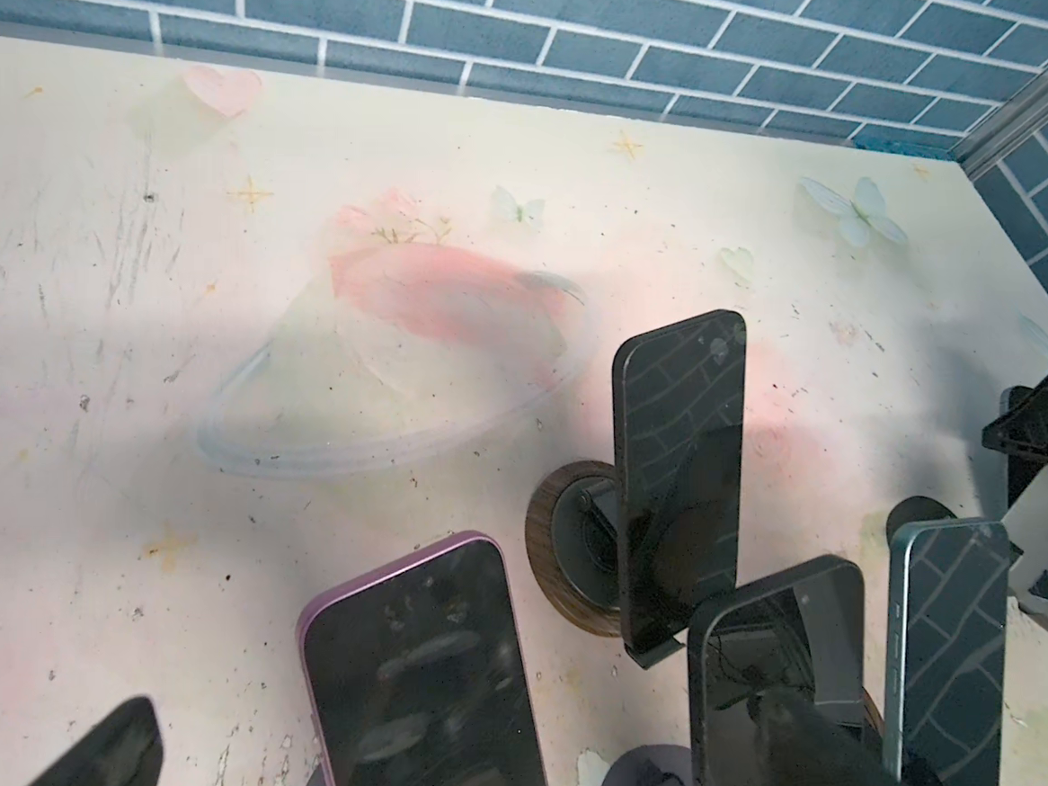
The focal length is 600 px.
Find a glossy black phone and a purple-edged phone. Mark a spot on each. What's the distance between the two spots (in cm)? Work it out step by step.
Glossy black phone: pixel (947, 557), depth ~ 26.5 cm
Purple-edged phone: pixel (408, 639), depth ~ 18.9 cm
Offset in the image plane ~ 23.1 cm
Depth offset = 26.5 - 18.9 = 7.6 cm
Total distance = sqrt(offset in the image plane**2 + depth offset**2) = sqrt(23.1**2 + 7.6**2) = 24.3 cm
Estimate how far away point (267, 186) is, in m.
0.413
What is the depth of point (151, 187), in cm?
38.8
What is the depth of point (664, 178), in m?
0.536
